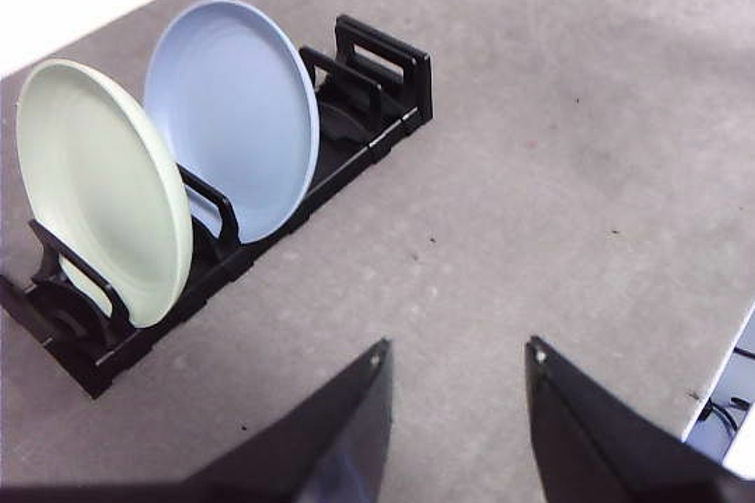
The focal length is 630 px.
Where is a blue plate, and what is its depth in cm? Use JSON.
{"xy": [229, 93], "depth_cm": 54.6}
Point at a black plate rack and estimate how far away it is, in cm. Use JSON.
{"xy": [374, 90], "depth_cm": 59.3}
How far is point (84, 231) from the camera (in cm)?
51.0
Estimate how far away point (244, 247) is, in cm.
53.7
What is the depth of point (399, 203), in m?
0.60
